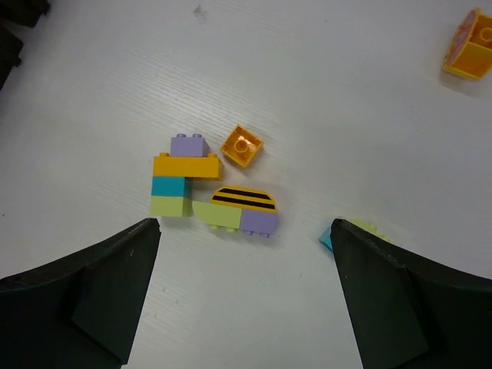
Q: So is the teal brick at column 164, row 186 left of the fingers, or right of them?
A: left
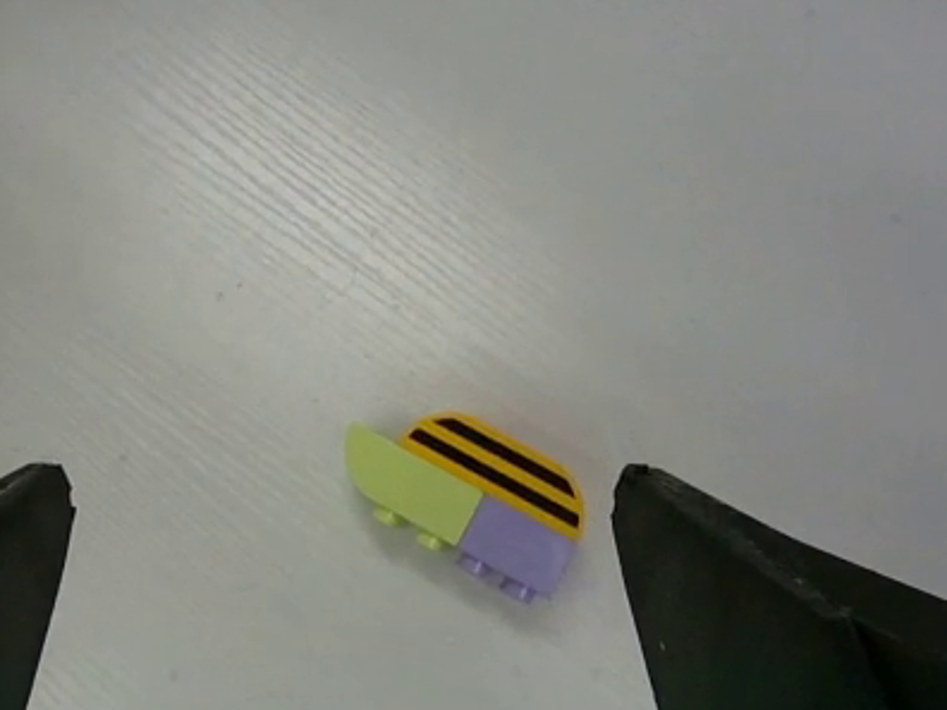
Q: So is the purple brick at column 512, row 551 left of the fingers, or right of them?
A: right
